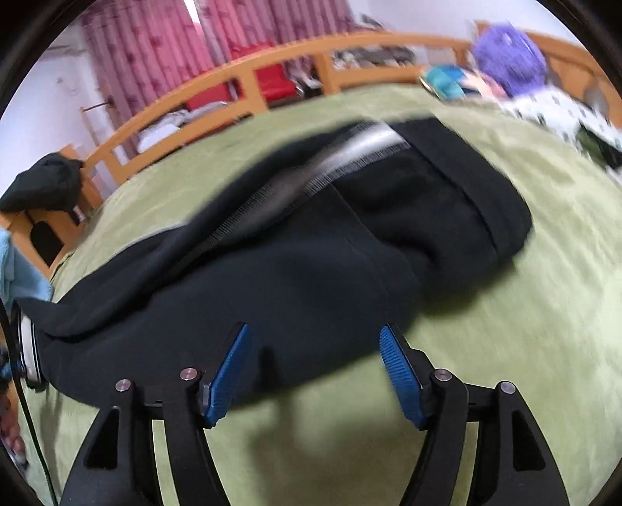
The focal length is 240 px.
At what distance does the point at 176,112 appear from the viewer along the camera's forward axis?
1.394 metres

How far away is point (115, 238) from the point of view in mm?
448

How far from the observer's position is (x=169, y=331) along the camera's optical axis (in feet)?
0.557

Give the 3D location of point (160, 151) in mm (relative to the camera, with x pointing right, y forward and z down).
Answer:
(-614, 728, -451)

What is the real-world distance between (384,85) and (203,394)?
3.424ft

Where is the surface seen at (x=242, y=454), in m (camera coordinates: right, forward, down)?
(-0.051, 0.124, 0.132)

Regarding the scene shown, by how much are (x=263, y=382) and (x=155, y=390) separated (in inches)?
3.54

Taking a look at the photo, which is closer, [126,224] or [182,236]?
[182,236]

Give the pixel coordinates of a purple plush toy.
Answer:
[509, 58]

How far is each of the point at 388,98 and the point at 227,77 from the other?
549 mm

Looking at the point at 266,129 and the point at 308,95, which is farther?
the point at 308,95

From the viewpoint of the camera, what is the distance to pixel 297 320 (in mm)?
157

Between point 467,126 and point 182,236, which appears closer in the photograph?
point 182,236

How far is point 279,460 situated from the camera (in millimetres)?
120

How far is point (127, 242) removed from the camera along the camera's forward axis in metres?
0.404

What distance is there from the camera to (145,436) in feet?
0.163

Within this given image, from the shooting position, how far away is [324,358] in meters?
0.150

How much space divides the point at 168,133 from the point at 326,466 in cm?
195.1
